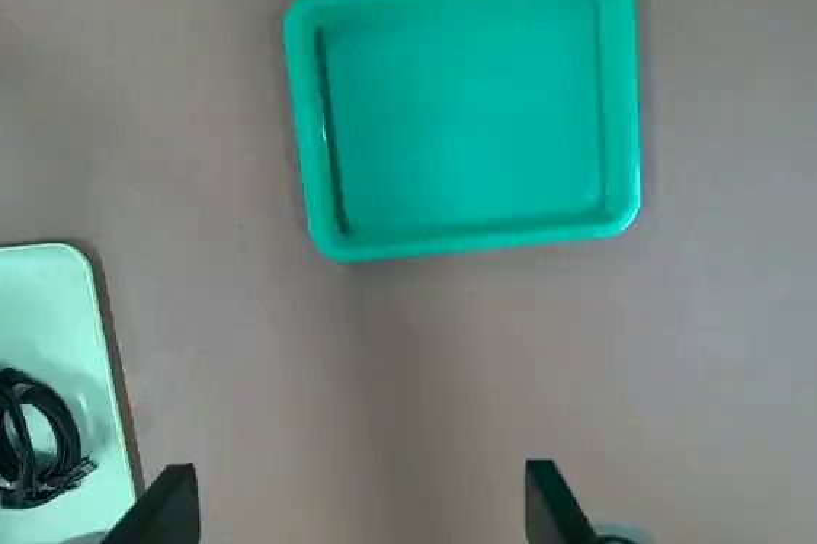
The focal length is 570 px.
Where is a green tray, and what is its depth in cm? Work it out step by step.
Pixel: (460, 105)
Edges: (294, 127), (639, 92)
Apparent size = √((639 - 294)² + (127 - 92)²) = 347 px
Actual size ≈ 33.7 cm
Depth = focal length · actual size / apparent size = 570 · 33.7 / 347 = 55.4 cm
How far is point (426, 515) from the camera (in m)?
0.66
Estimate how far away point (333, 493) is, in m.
0.66
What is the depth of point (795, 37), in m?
0.54
